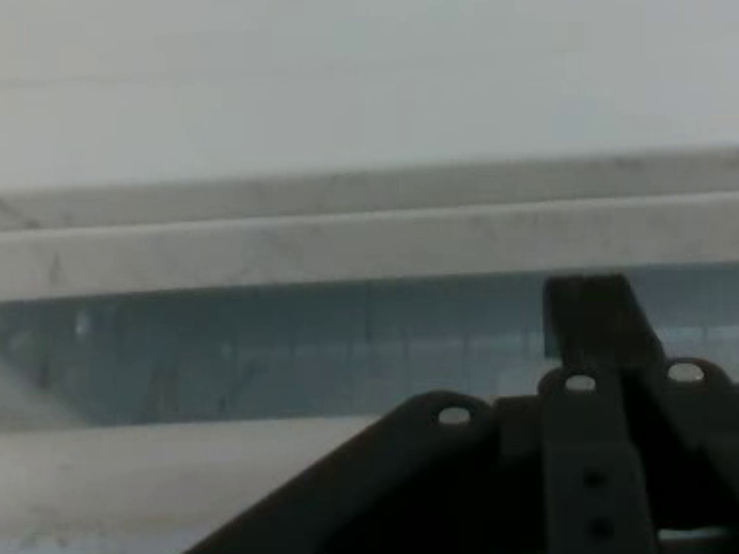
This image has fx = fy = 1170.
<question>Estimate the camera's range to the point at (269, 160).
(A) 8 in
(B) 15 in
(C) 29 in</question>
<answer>(A)</answer>
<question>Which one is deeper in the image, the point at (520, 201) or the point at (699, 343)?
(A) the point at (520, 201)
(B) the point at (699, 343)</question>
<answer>(B)</answer>
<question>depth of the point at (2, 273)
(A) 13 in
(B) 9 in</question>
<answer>(B)</answer>
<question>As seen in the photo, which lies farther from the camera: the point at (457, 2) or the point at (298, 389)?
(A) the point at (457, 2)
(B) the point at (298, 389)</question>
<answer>(B)</answer>
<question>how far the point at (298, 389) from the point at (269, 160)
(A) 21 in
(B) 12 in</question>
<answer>(B)</answer>
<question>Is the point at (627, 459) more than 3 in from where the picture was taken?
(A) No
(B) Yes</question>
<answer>(B)</answer>
